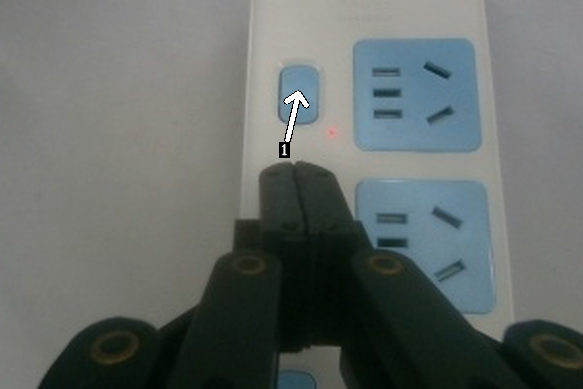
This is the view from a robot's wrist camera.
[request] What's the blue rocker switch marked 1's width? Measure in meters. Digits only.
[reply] 0.011
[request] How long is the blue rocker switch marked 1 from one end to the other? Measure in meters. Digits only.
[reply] 0.017
